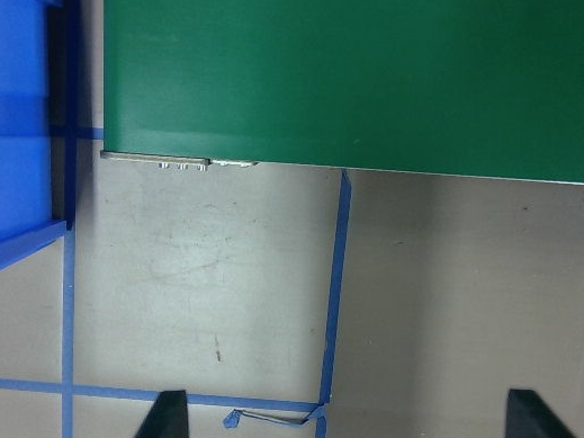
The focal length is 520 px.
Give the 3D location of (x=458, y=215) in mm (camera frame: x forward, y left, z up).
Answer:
(460, -148, 3)

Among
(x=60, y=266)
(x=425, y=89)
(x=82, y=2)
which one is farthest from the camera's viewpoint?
(x=60, y=266)

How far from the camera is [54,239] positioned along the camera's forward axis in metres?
0.446

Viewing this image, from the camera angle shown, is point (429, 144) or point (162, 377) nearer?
point (429, 144)

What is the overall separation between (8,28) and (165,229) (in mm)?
193

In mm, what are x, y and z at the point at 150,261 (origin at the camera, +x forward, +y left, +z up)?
(474, 127, -38)

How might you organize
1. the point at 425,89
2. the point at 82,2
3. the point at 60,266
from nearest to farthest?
the point at 425,89
the point at 82,2
the point at 60,266

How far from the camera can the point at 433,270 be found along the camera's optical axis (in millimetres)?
469

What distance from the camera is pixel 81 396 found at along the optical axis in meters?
0.498

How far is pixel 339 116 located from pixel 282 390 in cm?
26.5

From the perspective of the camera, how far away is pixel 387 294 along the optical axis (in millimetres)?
474

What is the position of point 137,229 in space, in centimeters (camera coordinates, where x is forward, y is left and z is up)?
(46.9, 13.7, -0.9)

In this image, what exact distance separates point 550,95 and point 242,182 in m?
0.255

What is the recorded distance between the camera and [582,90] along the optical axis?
373mm

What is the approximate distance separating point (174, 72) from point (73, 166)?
0.147 metres

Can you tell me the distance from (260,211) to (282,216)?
21 millimetres

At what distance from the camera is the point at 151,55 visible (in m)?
0.374

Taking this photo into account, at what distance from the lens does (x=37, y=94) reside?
42.6cm

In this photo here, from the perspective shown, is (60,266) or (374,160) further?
(60,266)

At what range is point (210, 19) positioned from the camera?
14.54 inches

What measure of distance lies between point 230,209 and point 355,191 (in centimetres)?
11.2

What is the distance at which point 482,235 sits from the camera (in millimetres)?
462

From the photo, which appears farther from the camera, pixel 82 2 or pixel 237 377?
pixel 237 377
